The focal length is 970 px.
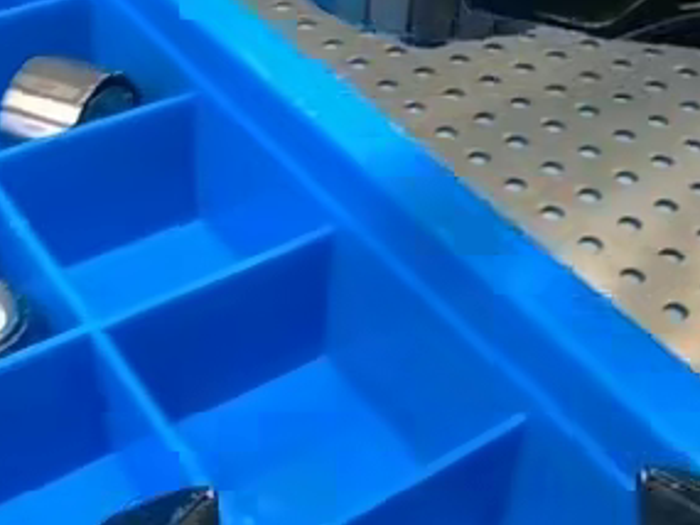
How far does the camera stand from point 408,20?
12.8 cm

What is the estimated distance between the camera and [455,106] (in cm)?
36.5

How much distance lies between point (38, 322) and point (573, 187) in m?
0.201

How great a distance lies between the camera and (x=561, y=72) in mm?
393

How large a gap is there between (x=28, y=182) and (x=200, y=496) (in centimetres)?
13.6

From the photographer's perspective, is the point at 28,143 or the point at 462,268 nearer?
the point at 462,268

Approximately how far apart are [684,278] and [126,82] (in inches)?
7.20

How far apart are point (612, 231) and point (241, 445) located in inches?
6.69

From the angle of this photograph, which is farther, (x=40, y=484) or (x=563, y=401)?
(x=40, y=484)

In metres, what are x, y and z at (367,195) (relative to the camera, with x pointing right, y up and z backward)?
(0.003, 0.012, -0.186)

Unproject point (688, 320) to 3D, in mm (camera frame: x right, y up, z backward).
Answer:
(104, -19, -297)

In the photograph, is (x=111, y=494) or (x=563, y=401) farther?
(x=111, y=494)

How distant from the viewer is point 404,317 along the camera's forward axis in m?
0.188

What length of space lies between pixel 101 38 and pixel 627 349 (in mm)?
163

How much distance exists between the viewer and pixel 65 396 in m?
0.185

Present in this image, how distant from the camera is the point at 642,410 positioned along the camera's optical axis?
144mm

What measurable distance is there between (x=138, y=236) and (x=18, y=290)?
42 mm

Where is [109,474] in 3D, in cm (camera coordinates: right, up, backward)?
(-5.1, -4.5, -19.8)

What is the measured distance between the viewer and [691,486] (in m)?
0.093

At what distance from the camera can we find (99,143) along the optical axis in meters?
0.220

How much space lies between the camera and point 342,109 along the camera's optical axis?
0.196 metres
